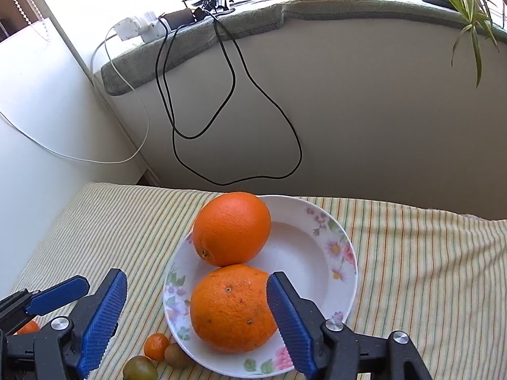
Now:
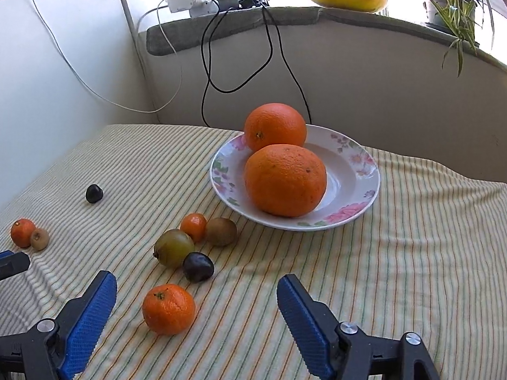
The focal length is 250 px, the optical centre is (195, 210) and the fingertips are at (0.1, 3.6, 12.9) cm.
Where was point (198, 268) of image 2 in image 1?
out of view
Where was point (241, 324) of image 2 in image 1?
out of view
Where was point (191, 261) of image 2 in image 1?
out of view
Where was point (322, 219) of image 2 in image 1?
[272, 356]
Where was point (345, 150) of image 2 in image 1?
[322, 233]
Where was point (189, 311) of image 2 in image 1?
out of view
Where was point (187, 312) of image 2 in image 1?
out of view
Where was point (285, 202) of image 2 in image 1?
[230, 346]
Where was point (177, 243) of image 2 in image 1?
[140, 375]
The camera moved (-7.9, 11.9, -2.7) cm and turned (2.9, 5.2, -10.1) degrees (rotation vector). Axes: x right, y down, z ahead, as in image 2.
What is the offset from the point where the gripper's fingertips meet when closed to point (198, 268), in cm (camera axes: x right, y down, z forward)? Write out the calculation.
In image 1: out of view, so can't triangulate
Estimated depth ≈ 18.6 cm
Right of the camera = (x - centre x) * depth / focal length = (198 - 195) * 18.6 / 250 = 0.2 cm
Down from the camera = (y - centre y) * depth / focal length = (268 - 210) * 18.6 / 250 = 4.3 cm
Offset = (right, down, depth) - fingertips = (0.2, 4.3, 18.6) - (0.1, 3.6, 12.9) = (0.1, 0.7, 5.7) cm
Would the fingertips close on that exact spot? no
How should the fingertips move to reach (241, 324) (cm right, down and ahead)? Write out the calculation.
In image 1: out of view, so can't triangulate
Estimated depth ≈ 16.1 cm
Right of the camera ≈ 3.3 cm
Down from the camera ≈ 8.0 cm
Offset = (right, down, depth) - fingertips = (3.3, 8.0, 16.1) - (0.1, 3.6, 12.9) = (3.2, 4.4, 3.2) cm
Would the fingertips close on that exact spot? no
